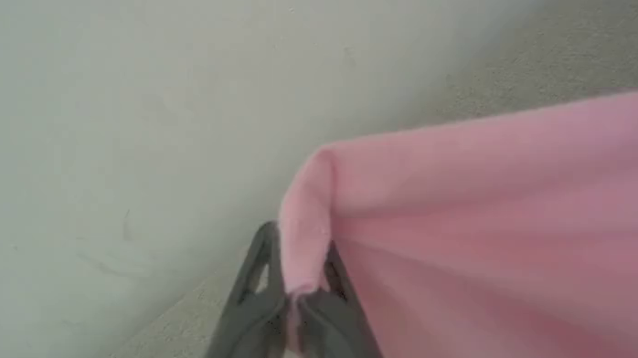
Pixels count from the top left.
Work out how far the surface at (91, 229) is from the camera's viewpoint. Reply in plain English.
Depth: 32.6 cm.
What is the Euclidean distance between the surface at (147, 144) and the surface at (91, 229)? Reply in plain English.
Best guess: 7.8 cm.
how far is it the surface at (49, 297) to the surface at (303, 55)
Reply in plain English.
Approximately 26.9 cm.
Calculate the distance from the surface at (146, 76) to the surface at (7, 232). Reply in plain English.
14.3 cm or so.
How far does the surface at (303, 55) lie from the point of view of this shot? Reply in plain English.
Depth: 33.8 cm.
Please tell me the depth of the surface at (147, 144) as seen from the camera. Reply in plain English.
Somewhere near 31.4 cm.
